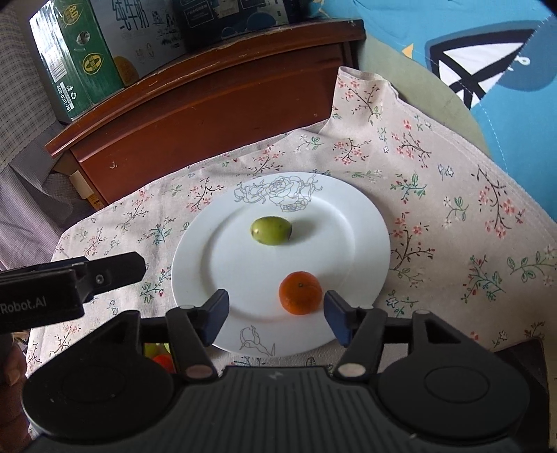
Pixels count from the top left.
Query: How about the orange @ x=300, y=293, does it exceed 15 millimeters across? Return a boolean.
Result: True
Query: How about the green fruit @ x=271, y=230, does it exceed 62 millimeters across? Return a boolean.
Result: False
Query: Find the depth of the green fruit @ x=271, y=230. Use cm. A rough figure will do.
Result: ~23 centimeters.
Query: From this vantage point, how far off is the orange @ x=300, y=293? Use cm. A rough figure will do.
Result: ~18 centimeters.
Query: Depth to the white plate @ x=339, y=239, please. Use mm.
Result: ~229 millimeters.
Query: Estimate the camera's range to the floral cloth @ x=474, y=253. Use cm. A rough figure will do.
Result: ~17 centimeters.
